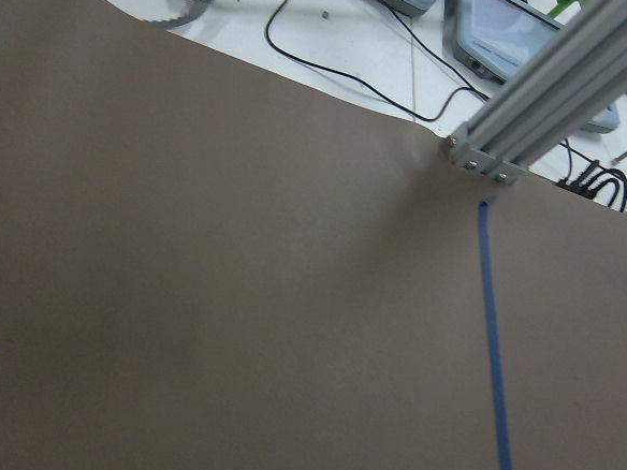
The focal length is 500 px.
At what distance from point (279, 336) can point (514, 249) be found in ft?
0.802

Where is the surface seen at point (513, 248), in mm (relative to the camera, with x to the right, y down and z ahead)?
(174, 12, 435)

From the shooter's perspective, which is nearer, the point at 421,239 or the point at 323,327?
the point at 323,327

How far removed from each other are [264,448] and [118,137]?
0.619 ft

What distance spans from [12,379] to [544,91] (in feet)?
1.166

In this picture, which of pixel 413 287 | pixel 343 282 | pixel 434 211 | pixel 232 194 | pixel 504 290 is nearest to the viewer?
pixel 232 194

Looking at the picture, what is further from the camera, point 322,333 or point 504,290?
point 504,290

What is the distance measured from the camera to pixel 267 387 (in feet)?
0.938

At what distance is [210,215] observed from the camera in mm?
289

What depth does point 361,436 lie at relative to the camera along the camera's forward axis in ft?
1.026

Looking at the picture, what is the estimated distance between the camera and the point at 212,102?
0.997 ft

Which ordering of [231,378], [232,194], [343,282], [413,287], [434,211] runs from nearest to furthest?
[231,378]
[232,194]
[343,282]
[413,287]
[434,211]

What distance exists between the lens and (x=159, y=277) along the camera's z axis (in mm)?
266

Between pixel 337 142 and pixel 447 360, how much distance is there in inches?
6.97

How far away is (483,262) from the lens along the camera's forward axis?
1.345ft

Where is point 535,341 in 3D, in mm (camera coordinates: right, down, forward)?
(188, 90, 422)

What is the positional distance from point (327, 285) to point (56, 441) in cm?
17.1

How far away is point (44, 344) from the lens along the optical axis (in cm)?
23.1

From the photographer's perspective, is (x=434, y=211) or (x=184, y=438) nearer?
(x=184, y=438)

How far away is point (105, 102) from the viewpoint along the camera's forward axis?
27.0 cm

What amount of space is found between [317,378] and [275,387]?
2.9 centimetres

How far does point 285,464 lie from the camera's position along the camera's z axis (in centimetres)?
28.2

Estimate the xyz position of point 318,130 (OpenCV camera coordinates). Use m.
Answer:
(0.003, -0.072, 0.345)
